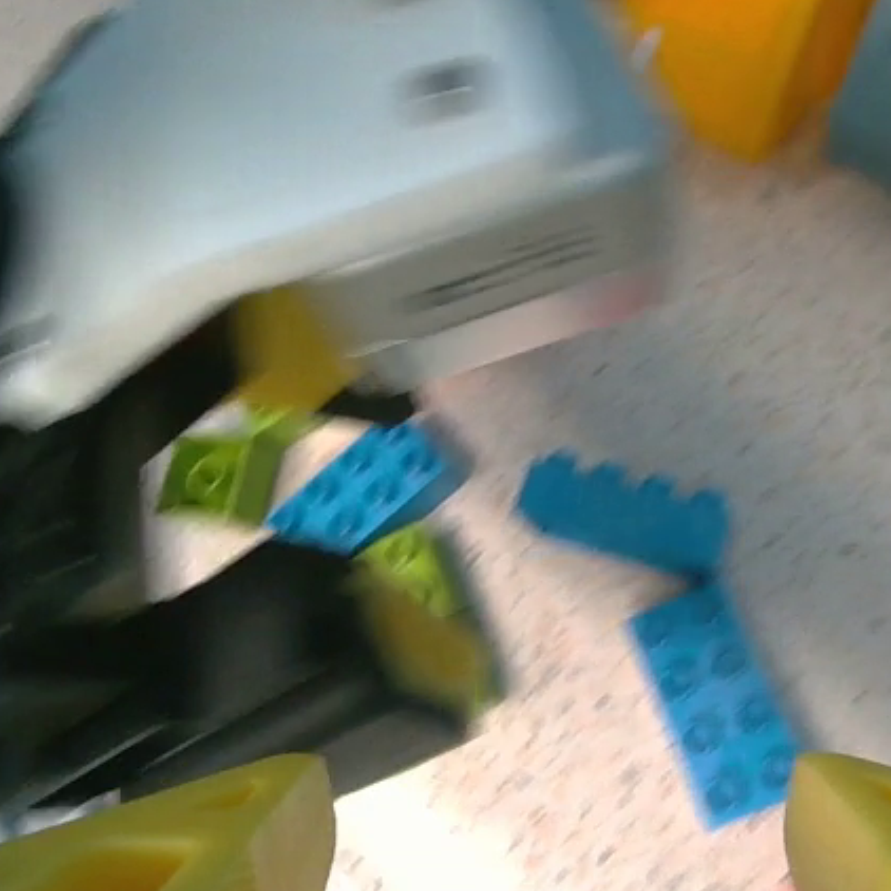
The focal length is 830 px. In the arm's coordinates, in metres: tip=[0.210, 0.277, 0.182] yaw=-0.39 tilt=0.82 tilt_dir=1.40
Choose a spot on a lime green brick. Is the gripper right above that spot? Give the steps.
Lime green brick: pixel (220, 478)
Where the gripper would land: (680, 784)
Offset right in the picture ≈ -0.159 m
Offset up in the picture ≈ 0.105 m
Picture right, in the arm's axes = (cos(yaw), sin(yaw)) = (cos(-0.39), sin(-0.39)) = (0.925, -0.380)
Picture up, in the arm's axes = (-sin(yaw), cos(yaw)) = (0.380, 0.925)
Move = offset right · picture right + offset up · picture up = -0.159 · (0.925, -0.380) + 0.105 · (0.380, 0.925) = (-0.107, 0.158) m
Goal = tip + move = (0.210, 0.277) + (-0.107, 0.158) = (0.103, 0.435) m
Length of the move = √((-0.107)² + 0.158²) = 0.191 m
Lined up (within 0.02 m)? 0.191 ≥ 0.02, so no
